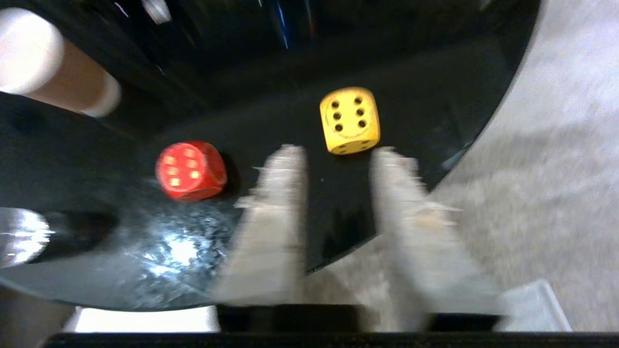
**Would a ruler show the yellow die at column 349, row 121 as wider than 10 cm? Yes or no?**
no

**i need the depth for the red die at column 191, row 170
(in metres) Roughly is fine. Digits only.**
0.30

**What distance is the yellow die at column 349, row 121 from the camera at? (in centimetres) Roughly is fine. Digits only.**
29

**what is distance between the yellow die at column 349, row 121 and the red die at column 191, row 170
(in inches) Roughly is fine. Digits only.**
6

